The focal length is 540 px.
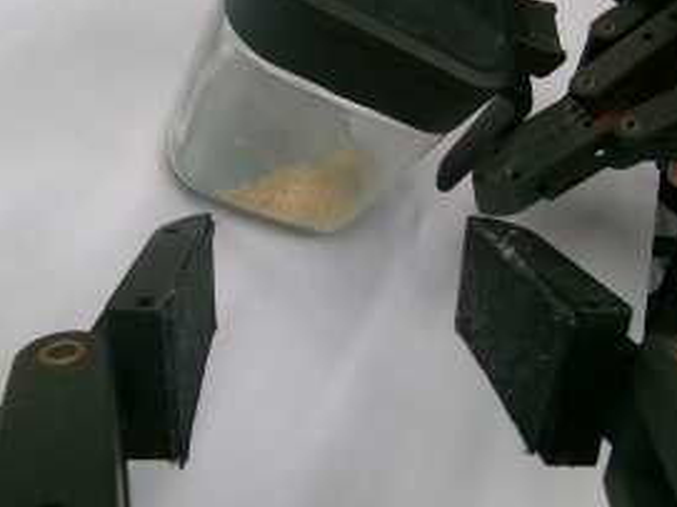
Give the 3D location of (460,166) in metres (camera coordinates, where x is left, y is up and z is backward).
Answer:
(-0.044, 0.032, -0.202)

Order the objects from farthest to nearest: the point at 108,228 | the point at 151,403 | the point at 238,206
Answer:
the point at 238,206 > the point at 108,228 > the point at 151,403

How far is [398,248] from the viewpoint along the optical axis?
22.0cm

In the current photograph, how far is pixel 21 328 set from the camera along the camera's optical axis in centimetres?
13.9

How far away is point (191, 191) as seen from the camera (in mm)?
182

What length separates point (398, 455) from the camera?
182mm

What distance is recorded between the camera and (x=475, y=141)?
7.73 inches

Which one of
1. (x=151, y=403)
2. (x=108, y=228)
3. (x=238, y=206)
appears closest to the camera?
(x=151, y=403)

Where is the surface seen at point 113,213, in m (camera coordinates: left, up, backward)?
(0.071, 0.013, -0.165)

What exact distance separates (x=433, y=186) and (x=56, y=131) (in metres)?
0.15

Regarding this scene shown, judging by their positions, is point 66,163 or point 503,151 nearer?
point 66,163

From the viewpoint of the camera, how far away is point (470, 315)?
10.6 cm

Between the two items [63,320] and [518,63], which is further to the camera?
[518,63]

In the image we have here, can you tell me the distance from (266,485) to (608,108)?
0.16 meters

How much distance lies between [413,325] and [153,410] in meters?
0.14

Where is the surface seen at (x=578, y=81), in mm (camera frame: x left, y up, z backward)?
(-78, 57, -186)

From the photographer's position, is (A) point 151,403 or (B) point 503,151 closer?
(A) point 151,403

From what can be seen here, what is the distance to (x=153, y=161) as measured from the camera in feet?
0.59

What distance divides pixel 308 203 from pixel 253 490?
8.8 cm

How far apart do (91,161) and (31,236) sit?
0.107ft

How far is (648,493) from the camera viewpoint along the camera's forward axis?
0.232 ft

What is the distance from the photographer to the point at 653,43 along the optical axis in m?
0.18
